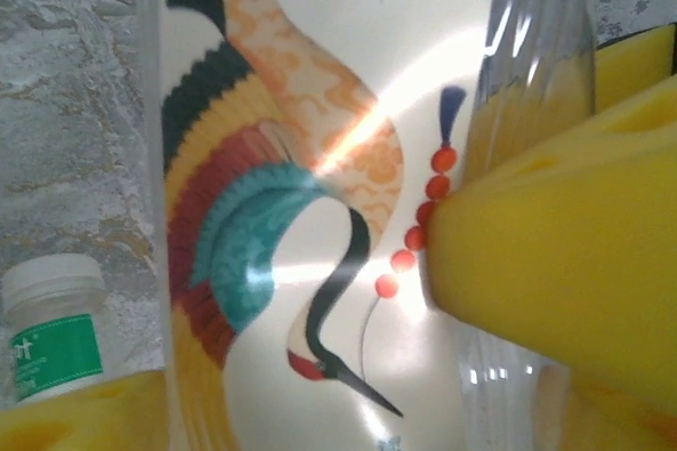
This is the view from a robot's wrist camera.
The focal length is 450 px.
Operator: Which horizontal direction in the camera image points from the crane-printed label at (307, 179) toward the small white-capped plastic bottle at (56, 328): left or right?
Robot: left
Operator: First claim: the crane-printed label at (307, 179) is closer to the camera than the small white-capped plastic bottle at (56, 328). Second claim: the small white-capped plastic bottle at (56, 328) is closer to the camera than the crane-printed label at (307, 179). Which should be rejected, the second claim or the first claim?
Robot: the second claim
Operator: To help a person at the camera spot the small white-capped plastic bottle at (56, 328), should I tell them it's left or right of the crane-printed label at (307, 179)?
Robot: left
Operator: If rows were numbered upward starting from the bottom edge, which of the small white-capped plastic bottle at (56, 328) or the crane-printed label at (307, 179) would be in a lower-numbered row?
Robot: the small white-capped plastic bottle
